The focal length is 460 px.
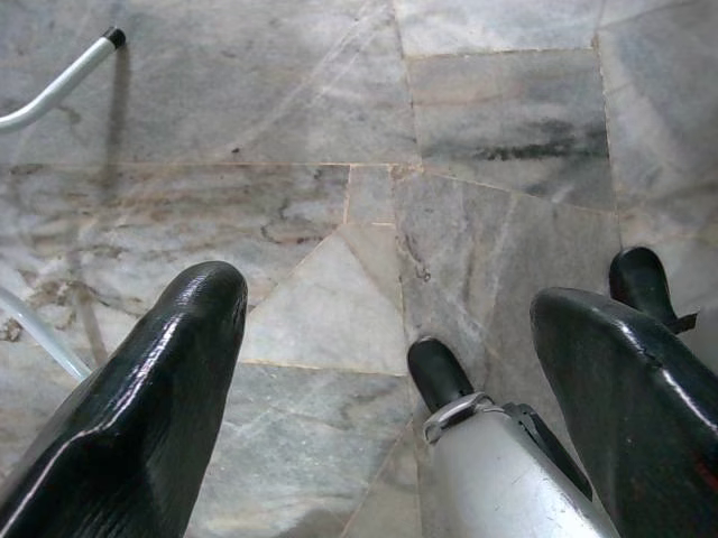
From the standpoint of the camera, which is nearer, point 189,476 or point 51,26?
point 189,476

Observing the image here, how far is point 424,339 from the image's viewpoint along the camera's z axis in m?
0.66

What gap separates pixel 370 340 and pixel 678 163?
19.80 inches

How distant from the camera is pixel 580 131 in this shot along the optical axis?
64.4cm

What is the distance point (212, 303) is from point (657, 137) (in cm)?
73.5

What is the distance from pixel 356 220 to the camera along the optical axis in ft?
2.23

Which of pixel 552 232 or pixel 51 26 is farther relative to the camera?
pixel 51 26

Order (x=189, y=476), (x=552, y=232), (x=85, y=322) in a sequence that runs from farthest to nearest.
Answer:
(x=85, y=322) > (x=552, y=232) > (x=189, y=476)

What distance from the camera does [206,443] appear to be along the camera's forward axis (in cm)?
8.0

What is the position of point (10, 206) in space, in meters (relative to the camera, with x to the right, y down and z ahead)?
(-0.604, -0.111, 0.765)

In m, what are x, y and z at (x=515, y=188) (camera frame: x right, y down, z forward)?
(0.220, -0.120, 0.652)

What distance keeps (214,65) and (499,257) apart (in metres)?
0.54

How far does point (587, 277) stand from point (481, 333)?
168 millimetres

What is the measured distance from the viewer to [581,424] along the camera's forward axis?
0.08m

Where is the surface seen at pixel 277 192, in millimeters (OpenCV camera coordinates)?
(-133, -123, 699)

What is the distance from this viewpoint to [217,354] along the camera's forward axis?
81 millimetres

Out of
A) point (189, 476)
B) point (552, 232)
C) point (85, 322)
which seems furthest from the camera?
point (85, 322)

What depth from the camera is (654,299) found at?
0.60 m

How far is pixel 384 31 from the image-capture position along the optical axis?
0.69m

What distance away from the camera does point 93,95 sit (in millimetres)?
747

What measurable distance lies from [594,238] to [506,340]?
0.626 ft

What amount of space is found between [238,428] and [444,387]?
326mm

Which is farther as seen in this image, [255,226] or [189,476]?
[255,226]
